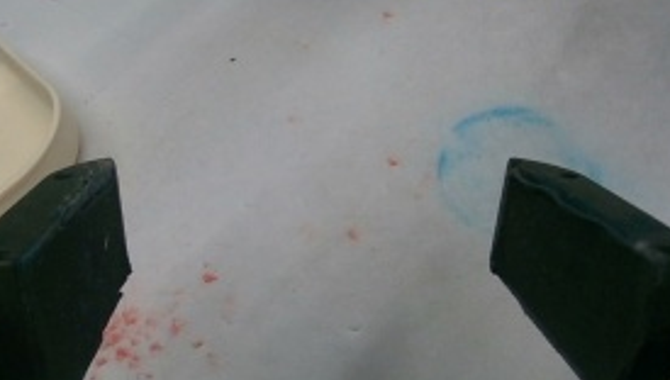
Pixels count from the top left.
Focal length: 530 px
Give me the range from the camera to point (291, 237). about 16.4 centimetres
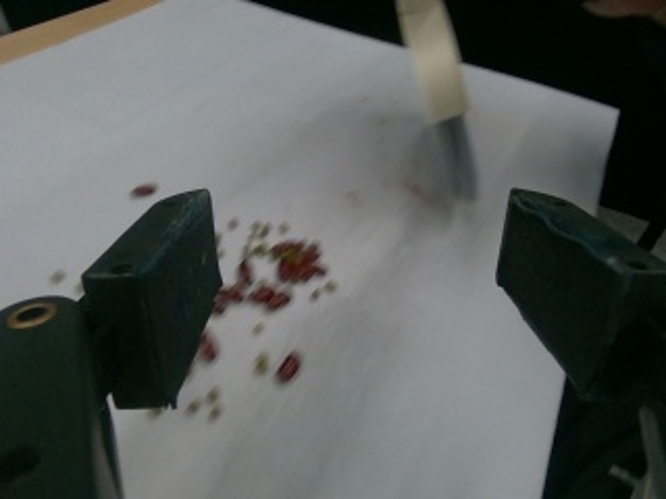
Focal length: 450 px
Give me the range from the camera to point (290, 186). about 31.3 centimetres
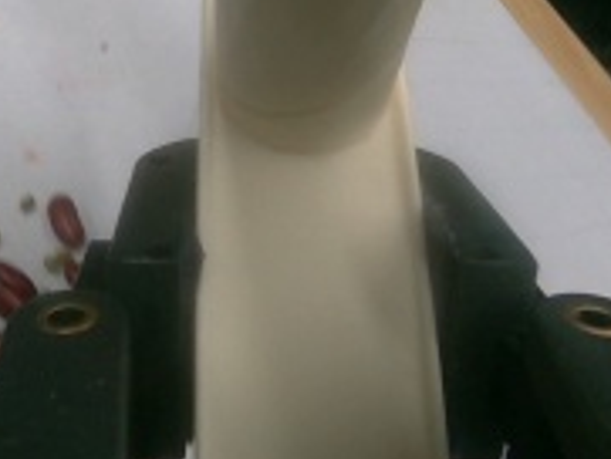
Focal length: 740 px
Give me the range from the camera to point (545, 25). about 49.7 centimetres
